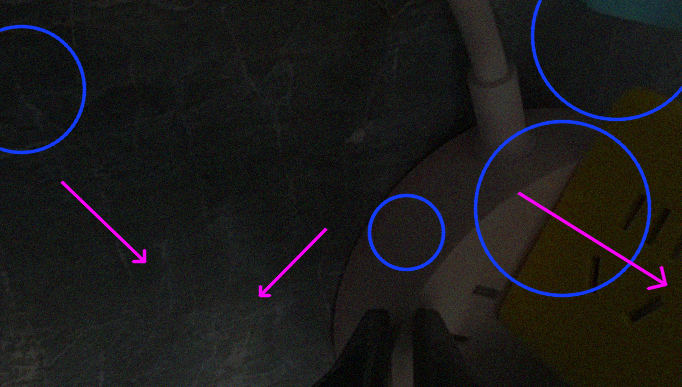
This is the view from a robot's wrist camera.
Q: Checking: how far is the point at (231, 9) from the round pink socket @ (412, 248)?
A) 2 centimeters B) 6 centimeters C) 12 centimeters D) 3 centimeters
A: B) 6 centimeters
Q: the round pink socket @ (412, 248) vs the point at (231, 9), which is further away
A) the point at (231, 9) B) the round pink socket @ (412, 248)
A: B) the round pink socket @ (412, 248)
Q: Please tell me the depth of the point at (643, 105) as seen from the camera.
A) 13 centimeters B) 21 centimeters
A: A) 13 centimeters
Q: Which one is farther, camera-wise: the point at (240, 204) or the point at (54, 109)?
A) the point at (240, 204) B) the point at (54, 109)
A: A) the point at (240, 204)
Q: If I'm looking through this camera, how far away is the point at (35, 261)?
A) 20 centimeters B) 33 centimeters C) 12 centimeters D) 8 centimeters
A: C) 12 centimeters
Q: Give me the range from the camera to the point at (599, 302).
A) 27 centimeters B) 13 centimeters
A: B) 13 centimeters
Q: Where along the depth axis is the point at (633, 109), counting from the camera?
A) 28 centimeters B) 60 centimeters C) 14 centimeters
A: C) 14 centimeters
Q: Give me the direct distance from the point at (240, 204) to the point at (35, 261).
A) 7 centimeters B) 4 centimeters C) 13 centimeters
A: B) 4 centimeters
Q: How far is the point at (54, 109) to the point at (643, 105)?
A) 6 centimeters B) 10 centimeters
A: B) 10 centimeters
